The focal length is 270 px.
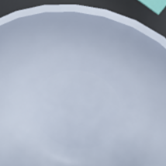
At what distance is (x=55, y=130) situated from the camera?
201 mm

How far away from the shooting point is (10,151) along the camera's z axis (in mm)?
198

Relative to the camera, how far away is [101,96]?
0.606ft

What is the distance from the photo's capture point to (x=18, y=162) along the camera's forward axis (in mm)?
200

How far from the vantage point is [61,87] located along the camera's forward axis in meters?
0.186
